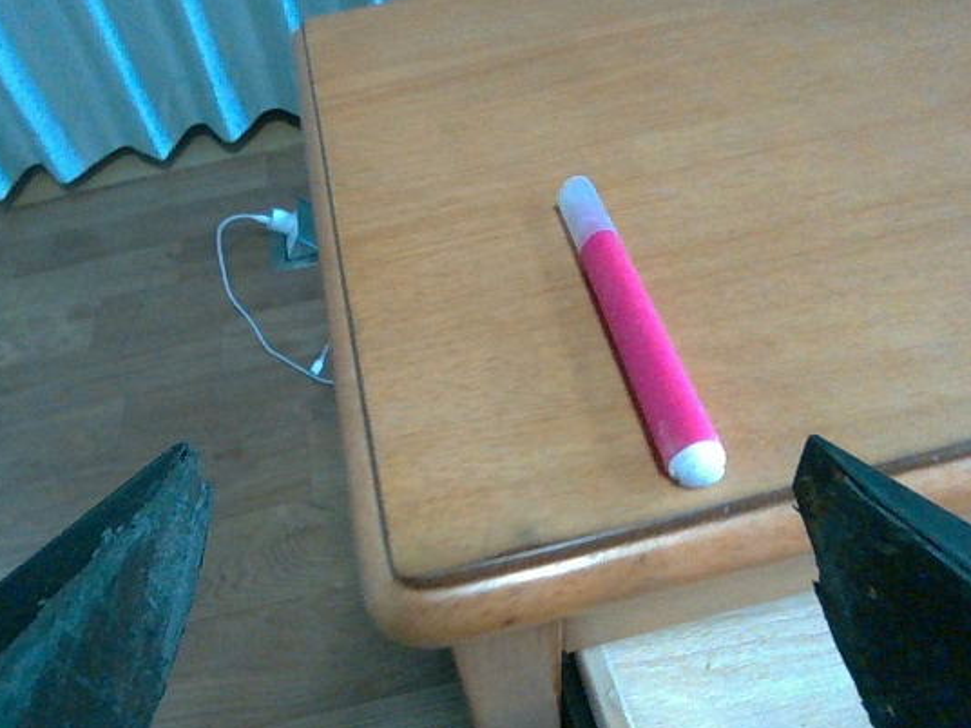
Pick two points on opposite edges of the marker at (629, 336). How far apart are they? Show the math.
Physical size ~ 1.7 cm
Edges: (611, 345), (662, 322)
Size in pixels = sqrt((662 - 611)**2 + (345 - 322)**2) = 56 px
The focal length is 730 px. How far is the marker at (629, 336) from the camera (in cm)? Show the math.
Depth = focal length * physical size / size in pixels = 730 * 1.7 / 56 = 22.2 cm
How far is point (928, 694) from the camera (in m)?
0.08
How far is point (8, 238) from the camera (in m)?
1.26
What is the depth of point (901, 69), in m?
0.34
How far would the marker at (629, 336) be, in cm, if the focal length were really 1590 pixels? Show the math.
Depth = focal length * physical size / size in pixels = 1590 * 1.7 / 56 = 48.3 cm
